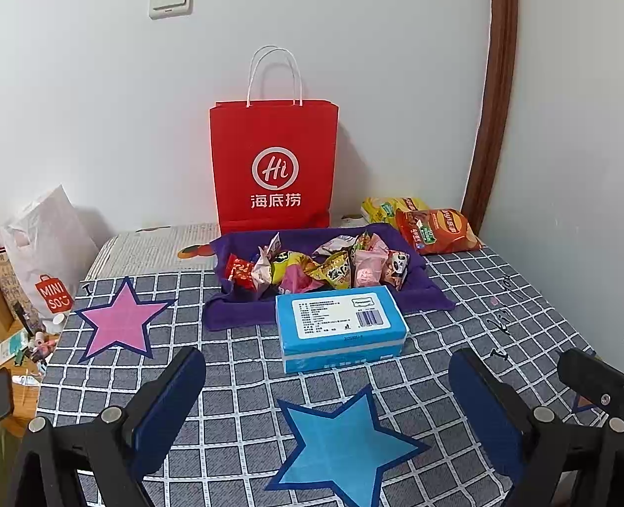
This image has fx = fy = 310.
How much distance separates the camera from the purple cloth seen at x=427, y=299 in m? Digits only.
0.453
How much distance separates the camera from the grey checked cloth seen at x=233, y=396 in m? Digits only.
0.323
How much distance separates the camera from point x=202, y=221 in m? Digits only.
0.679
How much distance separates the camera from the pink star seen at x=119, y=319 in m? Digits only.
0.405
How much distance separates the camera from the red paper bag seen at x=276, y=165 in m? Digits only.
0.532
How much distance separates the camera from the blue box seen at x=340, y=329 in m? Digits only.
0.350
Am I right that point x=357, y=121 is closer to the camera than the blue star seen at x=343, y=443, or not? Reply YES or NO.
NO
